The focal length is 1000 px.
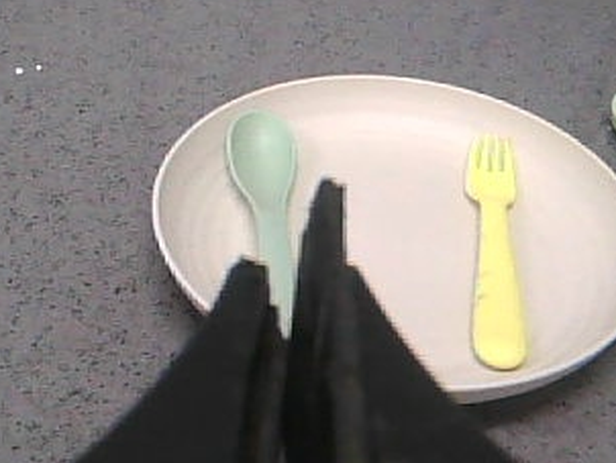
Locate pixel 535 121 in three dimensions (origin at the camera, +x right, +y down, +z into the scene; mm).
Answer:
(118, -57, 515)

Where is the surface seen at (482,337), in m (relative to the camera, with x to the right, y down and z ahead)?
(0.072, 0.043, 0.422)

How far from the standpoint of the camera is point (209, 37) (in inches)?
24.80

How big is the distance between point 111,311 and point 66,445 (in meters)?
0.070

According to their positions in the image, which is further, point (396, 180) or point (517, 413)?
point (396, 180)

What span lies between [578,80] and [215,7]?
0.796 ft

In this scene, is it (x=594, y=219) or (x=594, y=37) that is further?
(x=594, y=37)

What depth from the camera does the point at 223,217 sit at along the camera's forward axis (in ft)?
1.559

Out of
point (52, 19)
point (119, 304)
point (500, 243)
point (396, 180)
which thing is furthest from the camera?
point (52, 19)

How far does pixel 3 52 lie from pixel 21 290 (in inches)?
8.51

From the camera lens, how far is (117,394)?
0.399 m

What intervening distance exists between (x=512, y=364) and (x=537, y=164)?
133 millimetres

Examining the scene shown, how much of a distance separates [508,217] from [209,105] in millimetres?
187

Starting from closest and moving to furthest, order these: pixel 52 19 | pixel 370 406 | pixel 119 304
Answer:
1. pixel 370 406
2. pixel 119 304
3. pixel 52 19

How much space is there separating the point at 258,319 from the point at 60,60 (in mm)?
521

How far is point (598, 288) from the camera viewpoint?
1.465ft

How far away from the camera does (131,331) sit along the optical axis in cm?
42.6

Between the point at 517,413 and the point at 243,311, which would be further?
the point at 517,413

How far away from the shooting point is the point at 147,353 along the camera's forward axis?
16.38 inches

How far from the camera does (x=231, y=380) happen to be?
92mm

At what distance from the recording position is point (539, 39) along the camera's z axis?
656mm

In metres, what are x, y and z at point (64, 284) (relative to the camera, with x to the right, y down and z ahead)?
(-0.107, 0.023, 0.445)

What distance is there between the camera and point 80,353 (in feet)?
1.358
